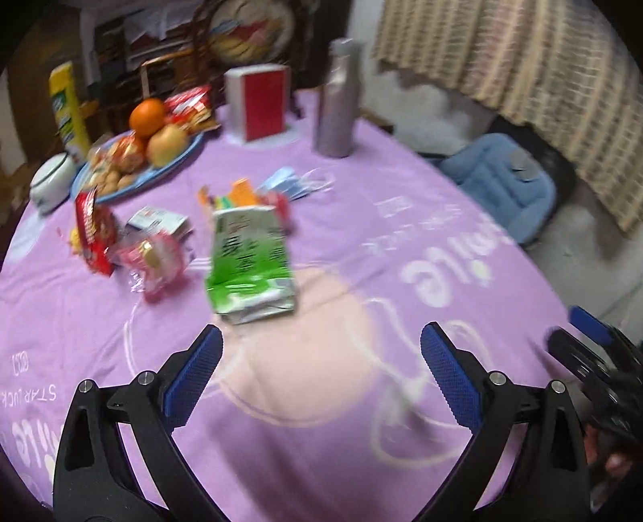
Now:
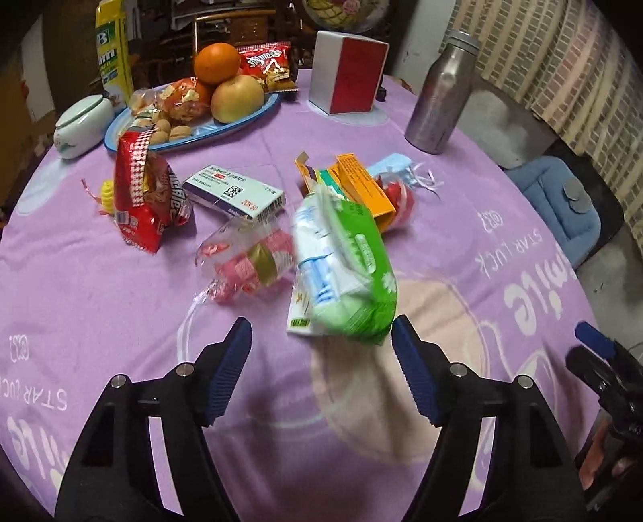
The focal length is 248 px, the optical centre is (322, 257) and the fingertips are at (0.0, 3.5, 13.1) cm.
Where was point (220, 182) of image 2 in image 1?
[149, 218]
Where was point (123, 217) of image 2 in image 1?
[87, 253]
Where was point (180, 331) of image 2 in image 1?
[125, 327]
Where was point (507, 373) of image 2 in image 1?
[406, 345]
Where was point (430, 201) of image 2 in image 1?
[324, 202]
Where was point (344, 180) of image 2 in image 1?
[237, 202]
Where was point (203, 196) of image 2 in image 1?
[138, 230]
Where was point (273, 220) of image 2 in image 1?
[184, 240]
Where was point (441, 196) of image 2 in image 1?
[335, 194]
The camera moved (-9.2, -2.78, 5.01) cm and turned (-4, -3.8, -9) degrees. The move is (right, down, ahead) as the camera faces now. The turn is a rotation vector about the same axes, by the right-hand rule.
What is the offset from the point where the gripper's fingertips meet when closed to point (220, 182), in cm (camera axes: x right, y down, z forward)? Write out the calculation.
Same point in image 1: (149, 218)
Lens distortion: too large to triangulate
Estimated depth ≈ 20.4 cm
Right of the camera ≈ -9.1 cm
Down from the camera ≈ -6.7 cm
From the fingertips = (right, down, depth) - fingertips = (-9.1, -6.7, 20.4) - (0.0, 3.5, 13.1) = (-9.1, -10.2, 7.3) cm
Would the fingertips close on that exact spot? no
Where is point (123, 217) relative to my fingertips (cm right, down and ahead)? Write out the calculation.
Same point in image 1: (87, 253)
Lens distortion: too large to triangulate
Estimated depth ≈ 16.5 cm
Right of the camera ≈ -17.5 cm
Down from the camera ≈ -3.5 cm
From the fingertips = (right, down, depth) - fingertips = (-17.5, -3.5, 16.5) - (0.0, 3.5, 13.1) = (-17.5, -7.0, 3.4) cm
Would the fingertips close on that exact spot? no
